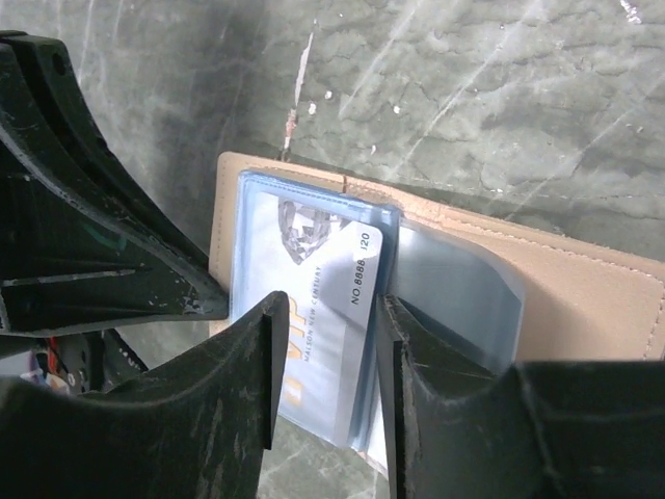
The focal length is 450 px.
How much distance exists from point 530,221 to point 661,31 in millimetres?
51

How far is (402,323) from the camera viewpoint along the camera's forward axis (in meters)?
0.110

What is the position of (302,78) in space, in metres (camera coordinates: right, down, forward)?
(-0.011, -0.062, 0.163)

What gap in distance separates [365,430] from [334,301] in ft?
0.166

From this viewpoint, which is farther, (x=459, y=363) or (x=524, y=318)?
(x=524, y=318)

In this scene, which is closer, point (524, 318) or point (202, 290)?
point (524, 318)

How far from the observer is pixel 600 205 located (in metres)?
0.108

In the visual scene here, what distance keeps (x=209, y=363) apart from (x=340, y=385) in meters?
0.080

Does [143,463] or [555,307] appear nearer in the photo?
[143,463]

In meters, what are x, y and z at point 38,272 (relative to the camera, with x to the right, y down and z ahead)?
(-0.107, 0.009, 0.167)

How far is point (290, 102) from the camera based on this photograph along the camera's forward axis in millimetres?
170

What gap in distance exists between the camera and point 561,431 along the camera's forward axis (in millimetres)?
31

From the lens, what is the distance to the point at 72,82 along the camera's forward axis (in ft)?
0.568

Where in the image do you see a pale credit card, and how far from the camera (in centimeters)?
(316, 265), 15.6 centimeters

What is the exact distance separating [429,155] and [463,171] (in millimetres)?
12

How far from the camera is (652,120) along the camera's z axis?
0.098 meters

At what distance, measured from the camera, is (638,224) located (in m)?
0.104

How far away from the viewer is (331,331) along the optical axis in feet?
0.514
